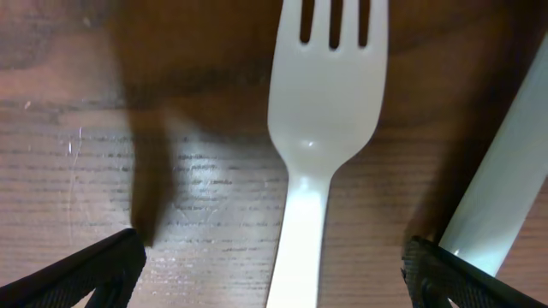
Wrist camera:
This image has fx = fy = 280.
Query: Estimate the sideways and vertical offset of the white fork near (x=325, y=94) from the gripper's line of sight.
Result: That's 0.014 metres right and 0.055 metres up.
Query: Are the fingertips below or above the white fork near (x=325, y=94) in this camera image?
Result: In the camera image, the fingertips are below the white fork near (x=325, y=94).
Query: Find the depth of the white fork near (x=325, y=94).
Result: Depth: 0.073 metres.
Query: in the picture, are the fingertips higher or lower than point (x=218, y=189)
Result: In the picture, the fingertips appear lower than point (x=218, y=189).
